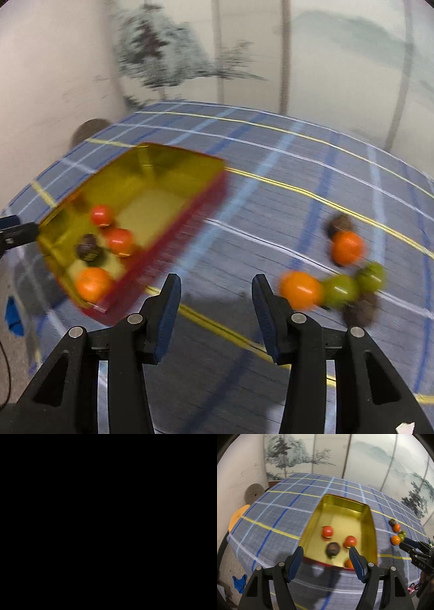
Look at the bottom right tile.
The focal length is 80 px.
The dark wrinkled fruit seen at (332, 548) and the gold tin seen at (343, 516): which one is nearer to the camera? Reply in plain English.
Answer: The dark wrinkled fruit is in front.
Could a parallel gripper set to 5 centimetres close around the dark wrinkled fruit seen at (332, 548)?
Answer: yes
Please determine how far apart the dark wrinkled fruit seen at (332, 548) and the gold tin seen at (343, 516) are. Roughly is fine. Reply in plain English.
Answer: About 14 centimetres.
